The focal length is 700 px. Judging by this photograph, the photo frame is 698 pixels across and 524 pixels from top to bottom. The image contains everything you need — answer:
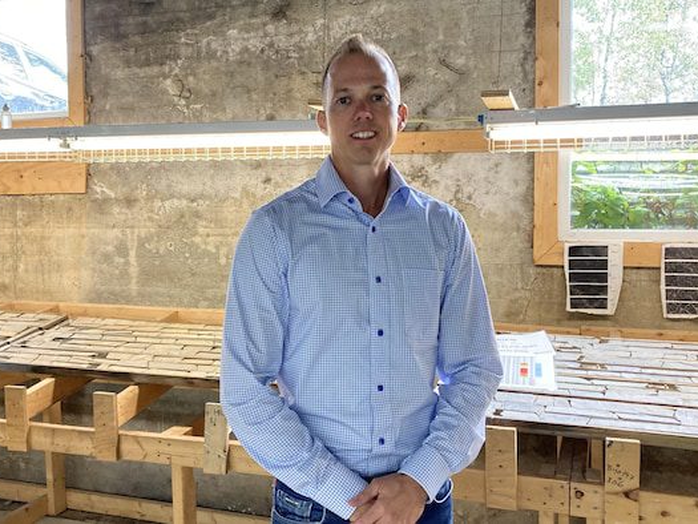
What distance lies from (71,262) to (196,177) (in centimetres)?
89

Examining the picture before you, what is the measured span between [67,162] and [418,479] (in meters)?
3.11

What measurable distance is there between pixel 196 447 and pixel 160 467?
158 cm

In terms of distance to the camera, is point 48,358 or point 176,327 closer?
point 48,358

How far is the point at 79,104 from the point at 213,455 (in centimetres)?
235

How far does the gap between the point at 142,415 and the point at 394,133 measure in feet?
9.43

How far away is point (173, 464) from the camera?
2314 millimetres

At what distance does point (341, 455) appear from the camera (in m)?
1.35

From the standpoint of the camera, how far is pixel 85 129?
2.58 meters

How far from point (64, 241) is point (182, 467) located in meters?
1.99

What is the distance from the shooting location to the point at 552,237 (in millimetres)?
3214

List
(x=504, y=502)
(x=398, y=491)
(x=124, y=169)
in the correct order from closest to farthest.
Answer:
1. (x=398, y=491)
2. (x=504, y=502)
3. (x=124, y=169)

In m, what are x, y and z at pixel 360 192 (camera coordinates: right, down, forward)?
(0.02, -0.14, 1.45)

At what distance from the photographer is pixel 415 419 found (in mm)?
1386

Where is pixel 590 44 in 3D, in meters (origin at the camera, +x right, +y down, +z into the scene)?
(1.07, -0.97, 3.18)

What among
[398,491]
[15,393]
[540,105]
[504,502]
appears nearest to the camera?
[398,491]

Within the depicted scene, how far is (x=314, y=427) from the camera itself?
1.36 m

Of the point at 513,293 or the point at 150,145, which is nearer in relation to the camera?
the point at 150,145

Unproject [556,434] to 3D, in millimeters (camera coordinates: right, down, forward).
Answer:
(590, 490, 2034)

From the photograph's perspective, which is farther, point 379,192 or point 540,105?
point 540,105

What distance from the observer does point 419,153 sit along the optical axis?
132 inches

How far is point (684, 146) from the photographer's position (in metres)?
3.07

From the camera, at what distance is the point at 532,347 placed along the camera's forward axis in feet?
9.11
